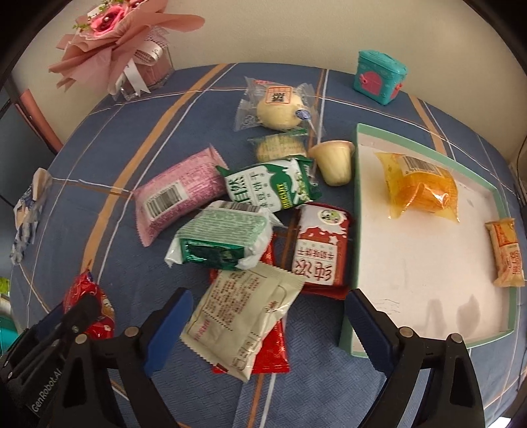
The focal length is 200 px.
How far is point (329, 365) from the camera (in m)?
0.129
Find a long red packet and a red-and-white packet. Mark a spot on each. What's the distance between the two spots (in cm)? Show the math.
Long red packet: at (273, 355), depth ~ 13.0 cm
Red-and-white packet: at (321, 247), depth ~ 14.5 cm
Offset across the image ~ 8.7 cm
Depth offset = 14.5 - 13.0 = 1.5 cm
Distance = sqrt(offset across the image**2 + depth offset**2) = sqrt(8.7**2 + 1.5**2) = 8.8 cm
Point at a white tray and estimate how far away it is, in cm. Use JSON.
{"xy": [428, 280], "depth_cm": 14.8}
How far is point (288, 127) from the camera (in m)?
0.211
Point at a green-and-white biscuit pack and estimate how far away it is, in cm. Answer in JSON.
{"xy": [266, 187], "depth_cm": 15.7}
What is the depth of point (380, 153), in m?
0.171
